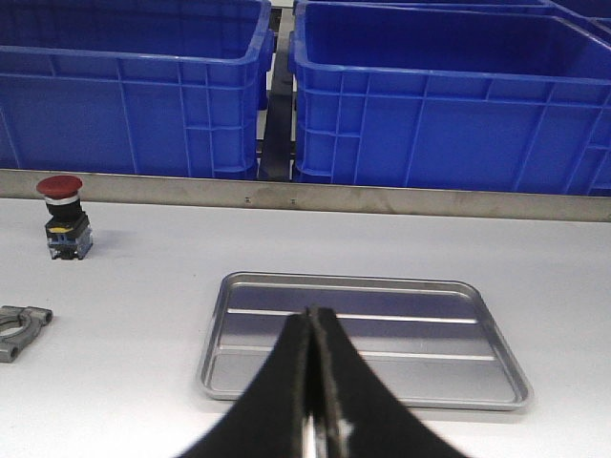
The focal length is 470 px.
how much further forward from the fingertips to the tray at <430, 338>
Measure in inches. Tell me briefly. That'd be 9.1 inches.
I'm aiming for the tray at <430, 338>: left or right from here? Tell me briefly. It's right for the tray at <430, 338>.
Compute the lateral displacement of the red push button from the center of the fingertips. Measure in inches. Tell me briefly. Approximately 9.0 inches left.
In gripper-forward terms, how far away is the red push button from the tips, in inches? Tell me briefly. 12.7 inches.
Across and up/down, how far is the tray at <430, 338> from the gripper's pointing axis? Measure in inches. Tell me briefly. You'd move 3.9 inches right and 6.2 inches down.
